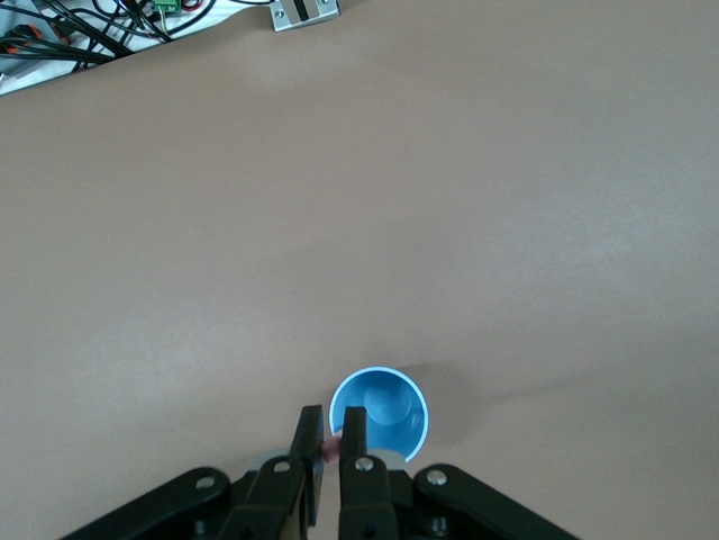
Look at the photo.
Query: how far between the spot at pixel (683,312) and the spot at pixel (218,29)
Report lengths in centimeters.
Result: about 61.0 centimetres
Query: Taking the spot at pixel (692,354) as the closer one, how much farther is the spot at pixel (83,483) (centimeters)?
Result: about 6.3 centimetres
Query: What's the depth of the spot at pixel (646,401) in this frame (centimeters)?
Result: about 41.0 centimetres
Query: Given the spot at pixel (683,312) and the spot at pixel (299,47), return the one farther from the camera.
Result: the spot at pixel (299,47)
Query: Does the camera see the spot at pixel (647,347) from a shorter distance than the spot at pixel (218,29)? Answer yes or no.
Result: yes
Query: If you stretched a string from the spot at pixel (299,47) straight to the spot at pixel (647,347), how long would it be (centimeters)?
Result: about 50.1 centimetres
